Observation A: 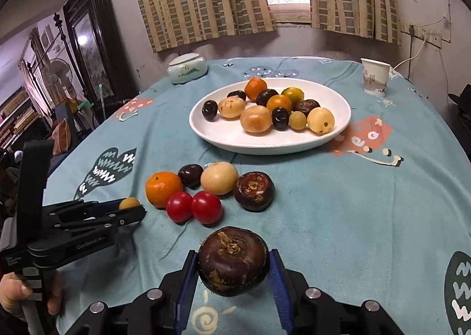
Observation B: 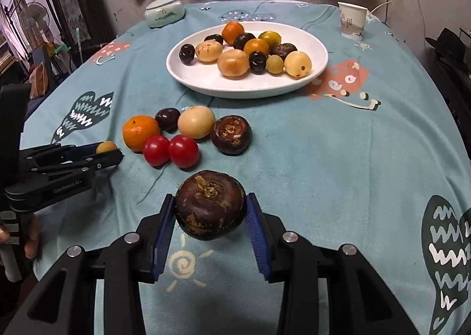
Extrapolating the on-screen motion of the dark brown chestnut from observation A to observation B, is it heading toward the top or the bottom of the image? The top.
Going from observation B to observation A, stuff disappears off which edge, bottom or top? Bottom.
